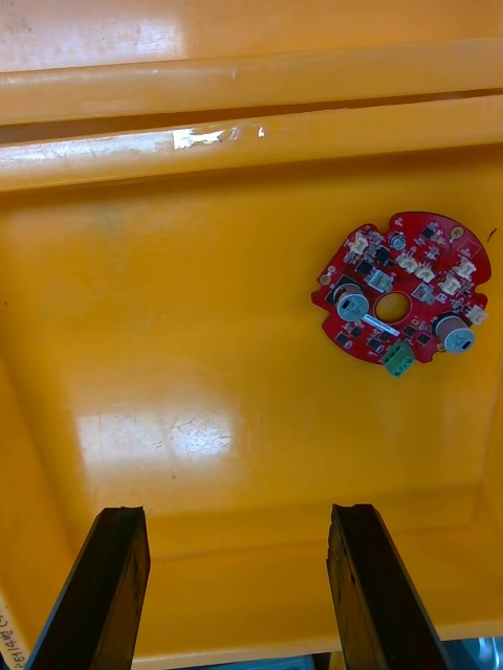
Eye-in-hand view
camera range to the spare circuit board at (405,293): 0.22 m
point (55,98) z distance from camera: 0.13 m
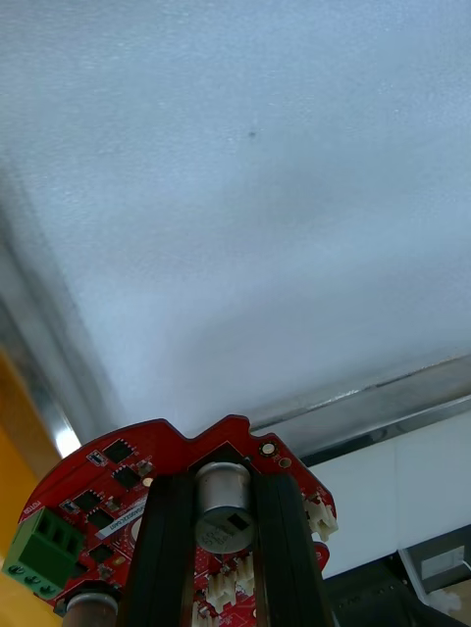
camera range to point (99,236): 0.17 m
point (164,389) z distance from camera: 0.20 m
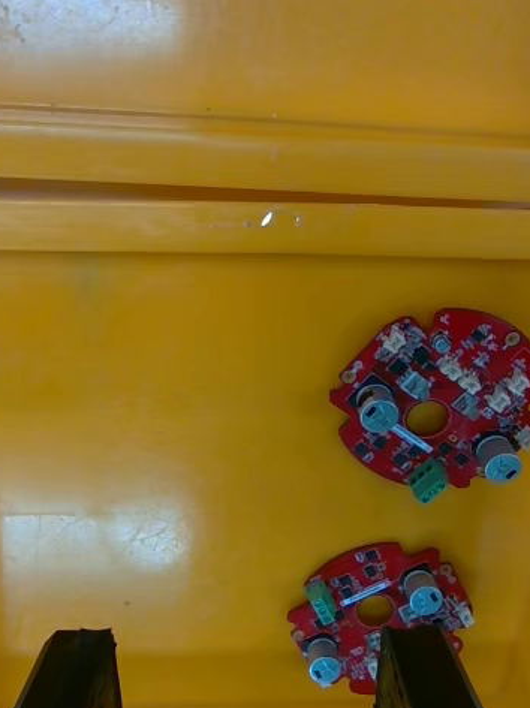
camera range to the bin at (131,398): 0.26 m
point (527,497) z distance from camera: 0.29 m
